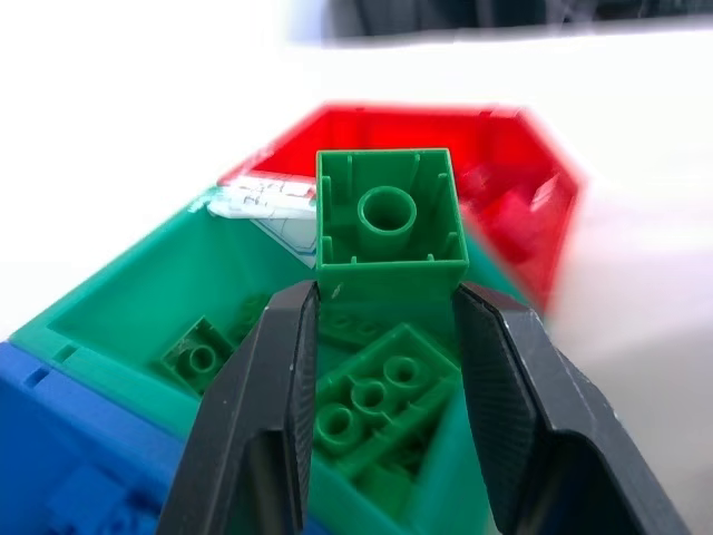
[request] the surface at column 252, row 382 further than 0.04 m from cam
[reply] yes
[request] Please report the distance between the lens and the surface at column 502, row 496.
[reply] 0.066 m
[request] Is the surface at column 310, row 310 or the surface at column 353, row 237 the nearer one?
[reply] the surface at column 310, row 310
